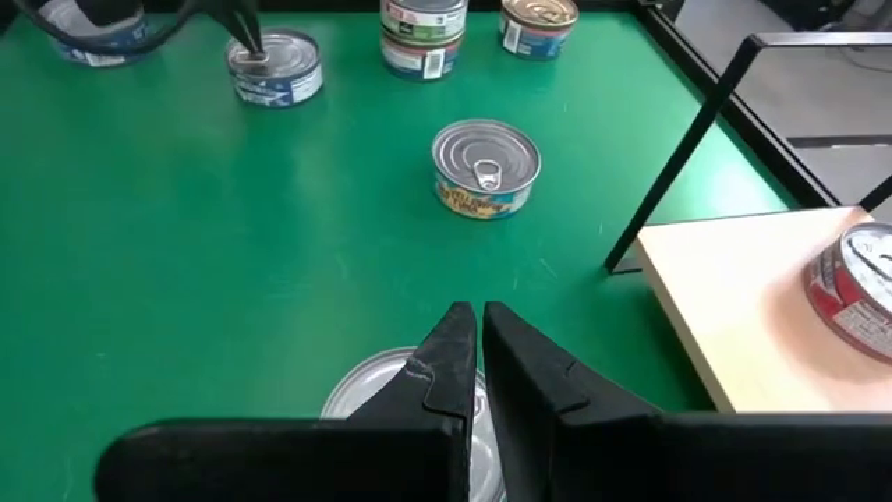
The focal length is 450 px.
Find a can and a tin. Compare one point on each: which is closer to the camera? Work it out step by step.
Can: at (488, 161), depth: about 35.8 cm
Tin: at (276, 78), depth: about 40.3 cm
Comparison: 35.8 < 40.3
Closer: can
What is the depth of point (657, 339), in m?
0.31
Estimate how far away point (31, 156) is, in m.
0.36
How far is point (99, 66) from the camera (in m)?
0.43
